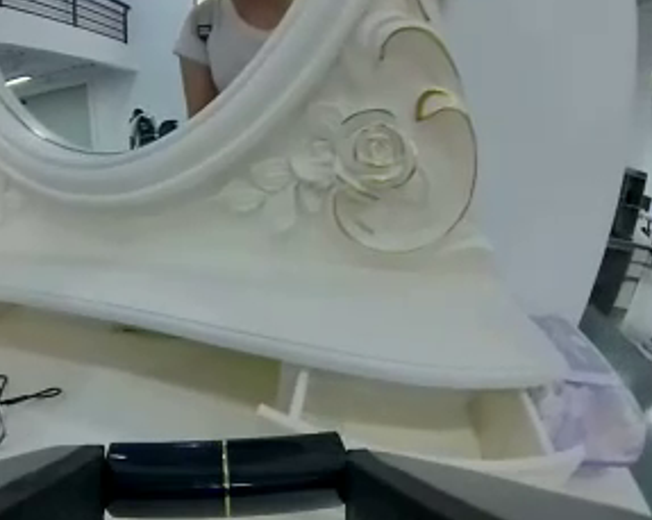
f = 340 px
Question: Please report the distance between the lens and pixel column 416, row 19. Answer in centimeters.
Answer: 24

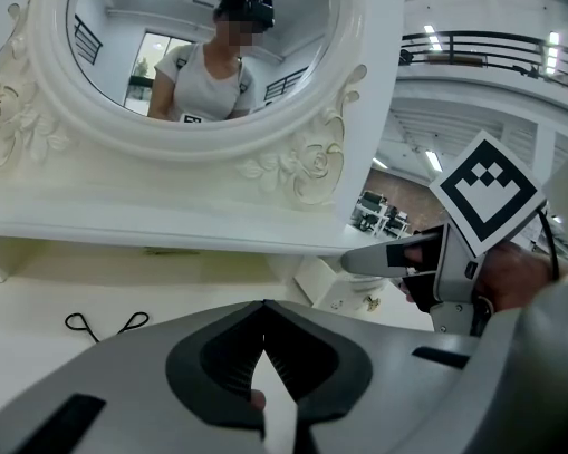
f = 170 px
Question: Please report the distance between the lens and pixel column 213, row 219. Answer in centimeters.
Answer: 18

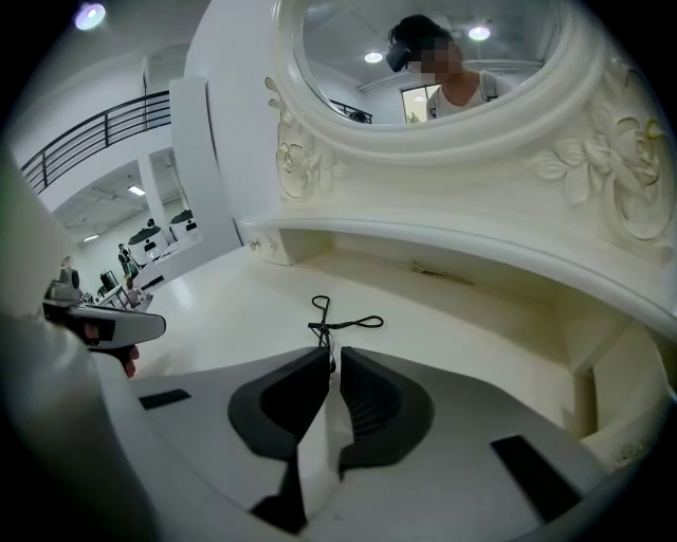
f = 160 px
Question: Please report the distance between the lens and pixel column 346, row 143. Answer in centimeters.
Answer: 20

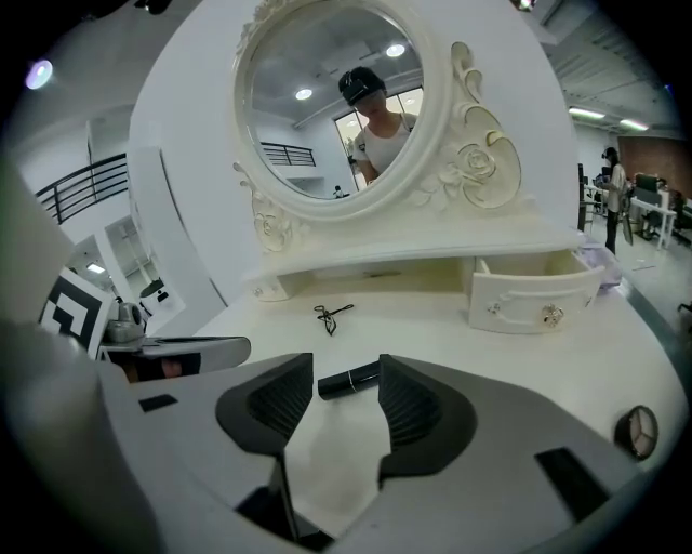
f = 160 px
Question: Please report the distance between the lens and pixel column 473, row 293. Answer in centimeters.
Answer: 15

